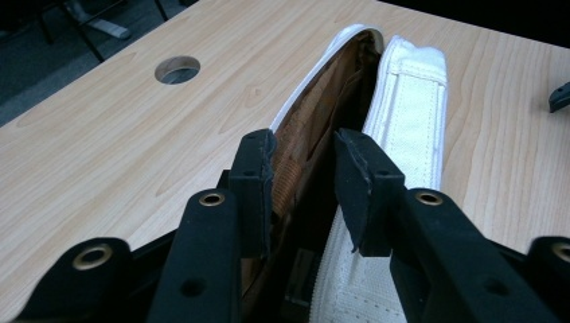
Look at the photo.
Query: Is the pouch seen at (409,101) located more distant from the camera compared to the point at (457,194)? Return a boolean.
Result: False
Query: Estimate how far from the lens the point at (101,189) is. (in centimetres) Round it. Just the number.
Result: 23
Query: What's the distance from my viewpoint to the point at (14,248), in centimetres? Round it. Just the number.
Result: 20
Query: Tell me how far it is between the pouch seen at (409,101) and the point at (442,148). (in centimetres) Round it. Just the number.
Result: 3
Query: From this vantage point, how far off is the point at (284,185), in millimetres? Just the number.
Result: 120
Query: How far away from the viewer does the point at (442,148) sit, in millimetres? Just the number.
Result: 133
